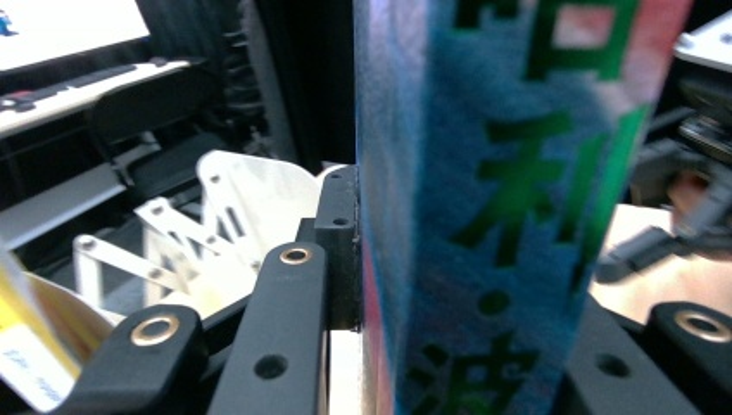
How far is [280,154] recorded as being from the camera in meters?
1.537

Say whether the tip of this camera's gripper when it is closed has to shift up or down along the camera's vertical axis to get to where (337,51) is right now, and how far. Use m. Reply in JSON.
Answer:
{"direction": "up", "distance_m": 0.534}

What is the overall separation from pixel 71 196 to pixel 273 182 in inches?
71.84

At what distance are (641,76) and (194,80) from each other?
1.490 m

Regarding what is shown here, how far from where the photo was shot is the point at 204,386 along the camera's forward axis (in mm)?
60

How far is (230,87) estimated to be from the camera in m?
1.796

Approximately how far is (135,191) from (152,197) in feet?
0.251

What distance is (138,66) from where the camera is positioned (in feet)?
5.299

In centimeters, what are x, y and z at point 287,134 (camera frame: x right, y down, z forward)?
(-30.8, -29.0, 147.0)

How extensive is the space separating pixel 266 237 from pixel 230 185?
0.201 ft

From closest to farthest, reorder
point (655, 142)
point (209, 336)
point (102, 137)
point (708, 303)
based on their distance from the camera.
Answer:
point (209, 336), point (655, 142), point (708, 303), point (102, 137)

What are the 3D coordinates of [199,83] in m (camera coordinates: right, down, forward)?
(-0.595, -0.443, 1.332)

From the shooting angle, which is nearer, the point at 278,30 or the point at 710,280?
the point at 710,280

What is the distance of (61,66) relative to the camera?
4.981 feet

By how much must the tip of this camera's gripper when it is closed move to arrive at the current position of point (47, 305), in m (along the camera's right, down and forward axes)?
(-0.218, 0.062, 0.131)

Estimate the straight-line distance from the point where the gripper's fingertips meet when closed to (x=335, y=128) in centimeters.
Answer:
138.5

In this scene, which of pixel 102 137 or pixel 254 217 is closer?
pixel 254 217

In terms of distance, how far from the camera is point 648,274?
0.346 m

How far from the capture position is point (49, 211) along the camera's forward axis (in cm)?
159.5

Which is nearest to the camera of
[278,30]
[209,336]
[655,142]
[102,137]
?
[209,336]

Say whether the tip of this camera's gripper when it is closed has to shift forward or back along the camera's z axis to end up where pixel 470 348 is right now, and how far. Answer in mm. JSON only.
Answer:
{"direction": "back", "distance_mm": 61}

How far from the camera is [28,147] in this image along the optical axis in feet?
5.022

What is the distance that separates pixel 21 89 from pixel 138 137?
0.436m

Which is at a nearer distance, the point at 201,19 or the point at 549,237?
the point at 549,237

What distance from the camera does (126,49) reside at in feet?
5.586

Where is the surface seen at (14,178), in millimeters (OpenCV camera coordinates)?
(-1443, -119, 1528)

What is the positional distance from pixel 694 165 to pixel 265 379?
0.278 meters
